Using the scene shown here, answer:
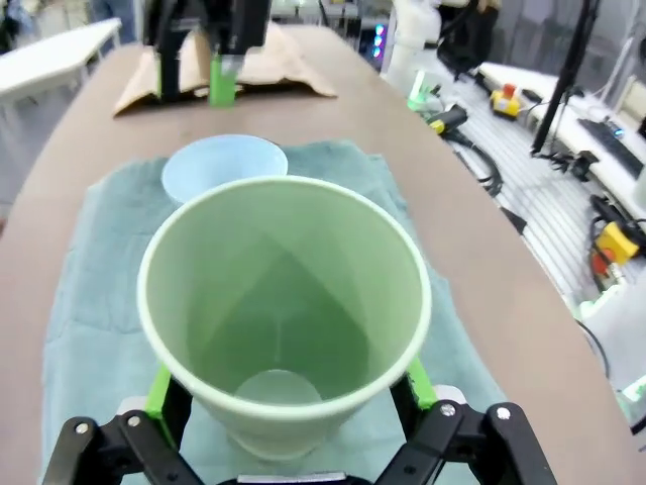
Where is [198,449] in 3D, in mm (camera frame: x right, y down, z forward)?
(-76, 128, 205)

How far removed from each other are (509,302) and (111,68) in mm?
870

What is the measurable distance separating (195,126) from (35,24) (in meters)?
4.107

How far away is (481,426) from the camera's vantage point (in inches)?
3.49

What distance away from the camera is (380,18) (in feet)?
7.203

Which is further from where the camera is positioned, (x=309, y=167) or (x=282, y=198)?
(x=309, y=167)

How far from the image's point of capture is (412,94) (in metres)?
0.870

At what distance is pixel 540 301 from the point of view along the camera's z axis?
313mm

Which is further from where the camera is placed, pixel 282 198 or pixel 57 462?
pixel 282 198

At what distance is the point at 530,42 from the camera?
9.091ft

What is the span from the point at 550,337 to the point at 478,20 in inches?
96.64

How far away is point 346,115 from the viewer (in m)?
0.523

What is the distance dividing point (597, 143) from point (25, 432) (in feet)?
4.058

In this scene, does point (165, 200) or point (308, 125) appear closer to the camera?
point (165, 200)

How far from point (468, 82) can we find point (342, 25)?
1379 millimetres

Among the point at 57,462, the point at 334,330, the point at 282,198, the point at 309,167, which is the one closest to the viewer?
the point at 57,462

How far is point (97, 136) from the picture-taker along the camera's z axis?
1.507ft

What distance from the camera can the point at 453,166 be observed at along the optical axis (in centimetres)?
45.4

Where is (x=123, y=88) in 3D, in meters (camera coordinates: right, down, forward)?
(-0.362, -0.305, 0.579)

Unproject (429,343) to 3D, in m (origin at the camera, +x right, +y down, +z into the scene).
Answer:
(0.087, 0.070, 0.263)

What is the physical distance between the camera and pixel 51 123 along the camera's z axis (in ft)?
7.091

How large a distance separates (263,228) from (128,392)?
180mm

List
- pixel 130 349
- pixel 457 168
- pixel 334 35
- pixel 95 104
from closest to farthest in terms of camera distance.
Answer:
pixel 130 349 < pixel 457 168 < pixel 95 104 < pixel 334 35
